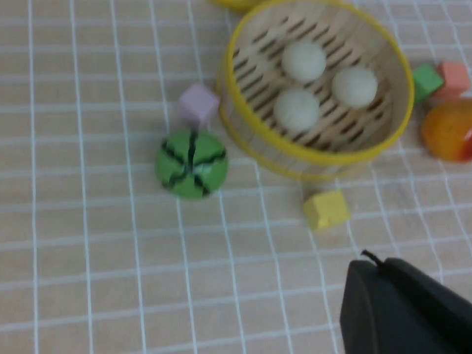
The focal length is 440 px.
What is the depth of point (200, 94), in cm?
51.1
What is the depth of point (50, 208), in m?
0.47
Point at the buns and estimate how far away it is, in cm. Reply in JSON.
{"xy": [303, 60], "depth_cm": 53.3}
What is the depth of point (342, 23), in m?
0.56
